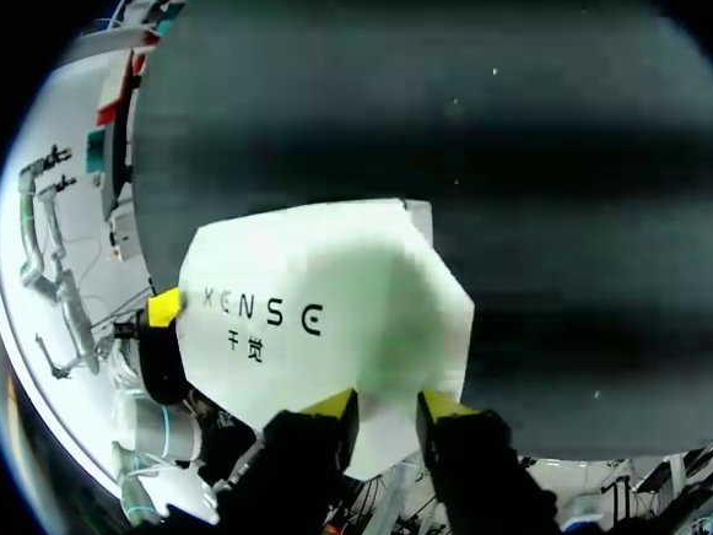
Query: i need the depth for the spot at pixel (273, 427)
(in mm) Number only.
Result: 69
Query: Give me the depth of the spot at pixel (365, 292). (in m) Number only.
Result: 0.121
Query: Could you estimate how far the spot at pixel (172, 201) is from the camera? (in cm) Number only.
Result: 31.4
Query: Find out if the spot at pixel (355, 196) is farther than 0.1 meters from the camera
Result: yep
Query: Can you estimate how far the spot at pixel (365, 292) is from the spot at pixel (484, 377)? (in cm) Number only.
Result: 11.2
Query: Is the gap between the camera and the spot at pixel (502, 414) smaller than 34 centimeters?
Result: yep
